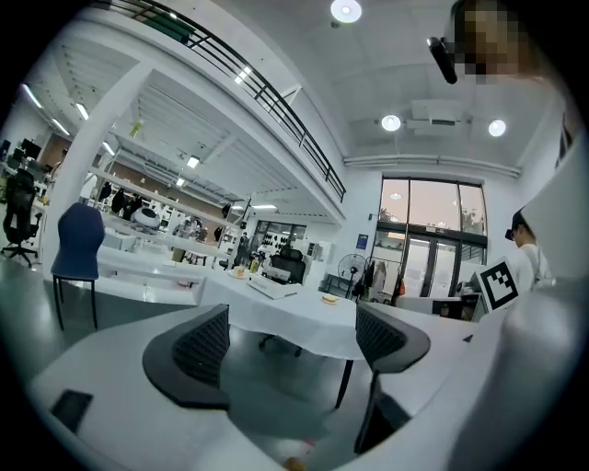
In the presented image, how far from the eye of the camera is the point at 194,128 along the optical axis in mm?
1929

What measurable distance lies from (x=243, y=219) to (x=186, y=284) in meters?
2.055

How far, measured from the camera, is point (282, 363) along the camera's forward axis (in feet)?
3.343

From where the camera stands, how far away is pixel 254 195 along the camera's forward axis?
482.4cm

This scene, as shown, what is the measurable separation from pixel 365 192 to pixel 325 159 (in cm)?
194.5

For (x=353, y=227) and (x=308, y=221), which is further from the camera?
(x=308, y=221)

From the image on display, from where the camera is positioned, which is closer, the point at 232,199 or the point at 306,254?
the point at 232,199

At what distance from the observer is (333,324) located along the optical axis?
661 mm

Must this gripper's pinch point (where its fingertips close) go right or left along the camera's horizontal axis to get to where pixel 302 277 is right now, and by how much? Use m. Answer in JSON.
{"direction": "right", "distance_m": 0.102}

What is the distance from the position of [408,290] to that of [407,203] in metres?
2.677

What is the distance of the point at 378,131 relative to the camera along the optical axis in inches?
144.76

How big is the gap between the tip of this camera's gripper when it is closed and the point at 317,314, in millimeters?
770

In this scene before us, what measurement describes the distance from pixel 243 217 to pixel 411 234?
453.7 centimetres

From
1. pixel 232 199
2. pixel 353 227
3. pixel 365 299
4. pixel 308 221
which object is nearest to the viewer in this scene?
pixel 232 199

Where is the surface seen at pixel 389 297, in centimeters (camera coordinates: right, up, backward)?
(268.1, -176.1, -328.3)

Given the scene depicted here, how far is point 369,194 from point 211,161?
485.9 centimetres

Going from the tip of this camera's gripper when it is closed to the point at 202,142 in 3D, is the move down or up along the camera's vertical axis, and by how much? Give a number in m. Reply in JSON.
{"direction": "up", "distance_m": 2.080}

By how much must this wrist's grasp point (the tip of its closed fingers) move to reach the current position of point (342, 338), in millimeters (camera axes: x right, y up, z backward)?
(255, -511, -528)

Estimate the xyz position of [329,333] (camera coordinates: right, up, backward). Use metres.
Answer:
(0.190, -0.532, -0.648)

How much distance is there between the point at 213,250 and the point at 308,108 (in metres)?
4.193

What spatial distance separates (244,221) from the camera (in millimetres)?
1894

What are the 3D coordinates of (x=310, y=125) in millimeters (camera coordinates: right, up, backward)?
(428, 2975, -3164)

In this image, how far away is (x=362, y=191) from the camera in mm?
4501

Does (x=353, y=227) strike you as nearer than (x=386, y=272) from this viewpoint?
No

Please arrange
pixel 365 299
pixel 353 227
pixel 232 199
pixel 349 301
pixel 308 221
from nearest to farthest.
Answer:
1. pixel 349 301
2. pixel 232 199
3. pixel 365 299
4. pixel 353 227
5. pixel 308 221

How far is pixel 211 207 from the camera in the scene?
5862mm

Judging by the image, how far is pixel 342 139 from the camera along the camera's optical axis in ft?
13.558
